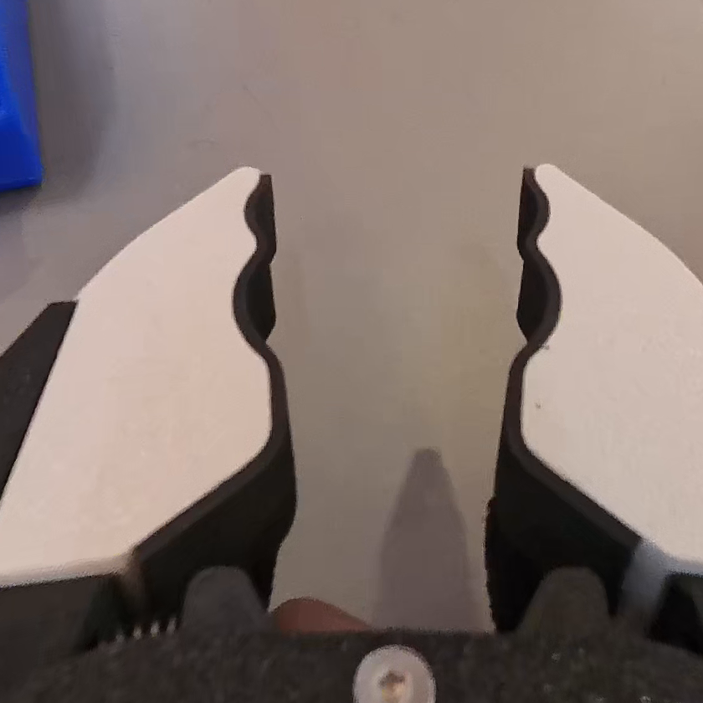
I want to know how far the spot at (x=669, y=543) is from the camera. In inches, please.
about 2.6 in

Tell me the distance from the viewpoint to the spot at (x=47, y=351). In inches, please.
about 3.5 in

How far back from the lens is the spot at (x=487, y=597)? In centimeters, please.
about 17.9 cm

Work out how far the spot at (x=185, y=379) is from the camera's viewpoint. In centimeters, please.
about 8.4 cm

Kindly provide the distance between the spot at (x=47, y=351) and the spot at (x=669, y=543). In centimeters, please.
about 7.3 cm

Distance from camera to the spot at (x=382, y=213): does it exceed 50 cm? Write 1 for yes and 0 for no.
0

